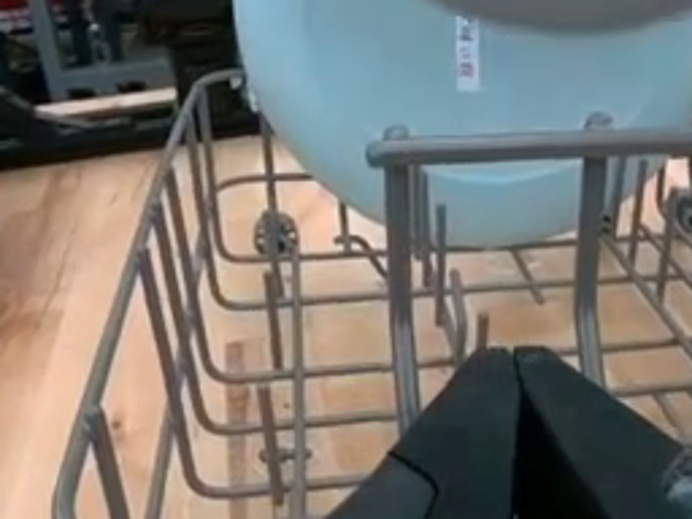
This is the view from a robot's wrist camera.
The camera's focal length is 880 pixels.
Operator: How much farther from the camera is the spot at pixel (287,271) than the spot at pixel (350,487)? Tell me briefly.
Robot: Something like 16.3 cm.
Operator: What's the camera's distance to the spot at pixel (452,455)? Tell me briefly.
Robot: 7.4 cm or so.
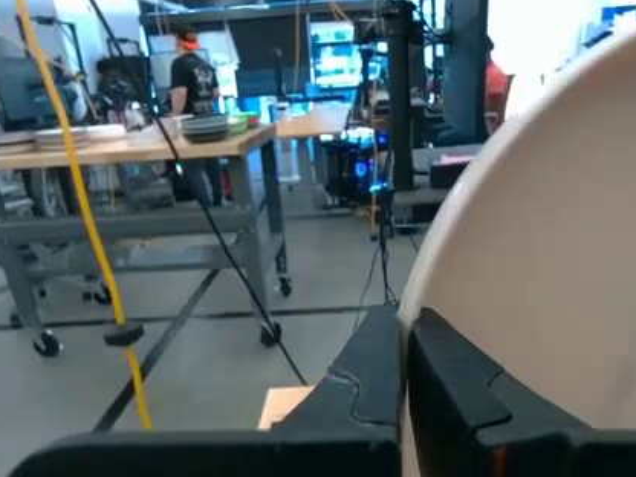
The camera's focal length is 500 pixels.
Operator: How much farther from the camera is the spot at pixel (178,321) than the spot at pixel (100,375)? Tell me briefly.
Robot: Something like 36.2 cm.
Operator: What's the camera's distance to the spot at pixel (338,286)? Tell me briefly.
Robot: 287.3 cm or so.
